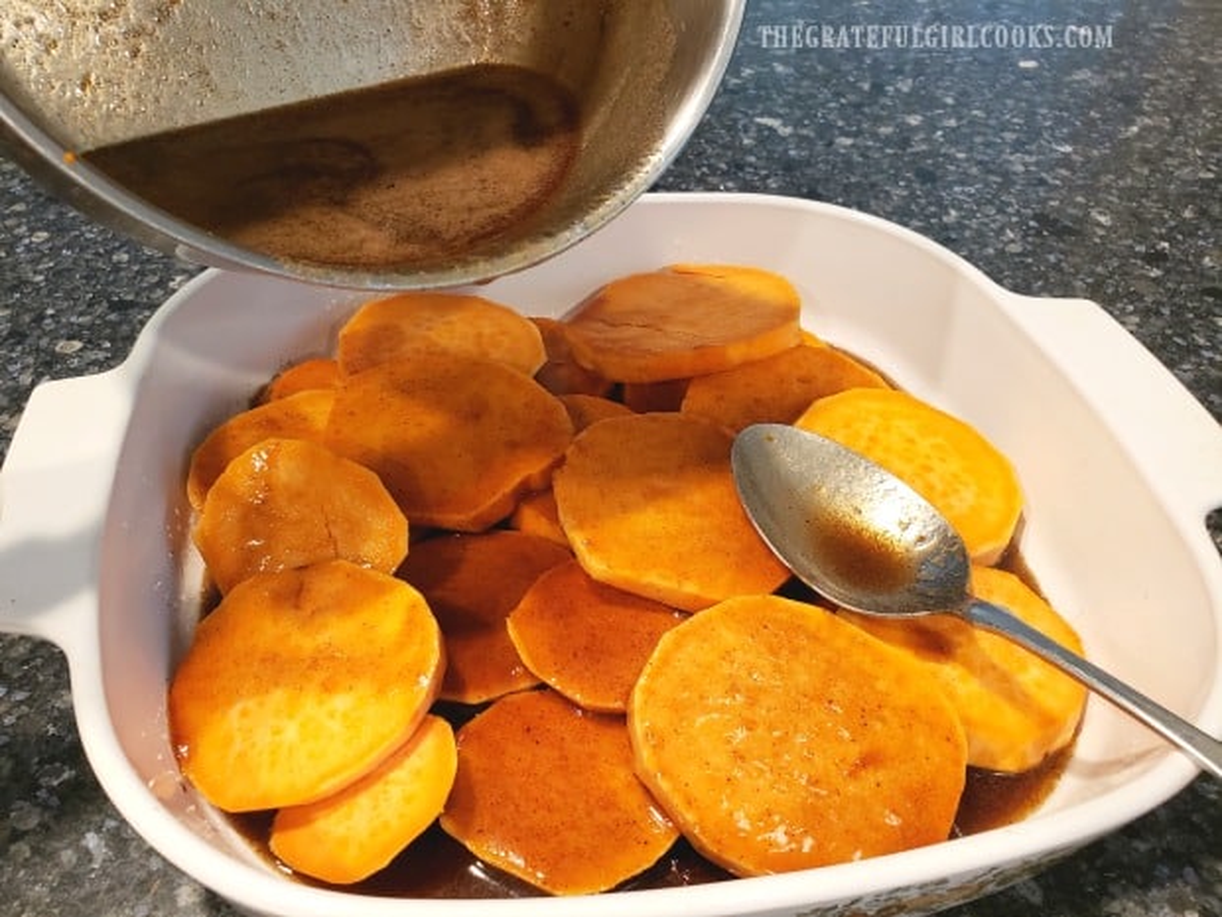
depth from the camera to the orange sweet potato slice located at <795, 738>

33.7 cm

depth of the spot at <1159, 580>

35.3 cm

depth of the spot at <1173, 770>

30.3 cm

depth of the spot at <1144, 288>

47.2 cm

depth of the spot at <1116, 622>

36.9 cm

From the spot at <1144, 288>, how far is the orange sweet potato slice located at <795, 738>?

20.6 cm

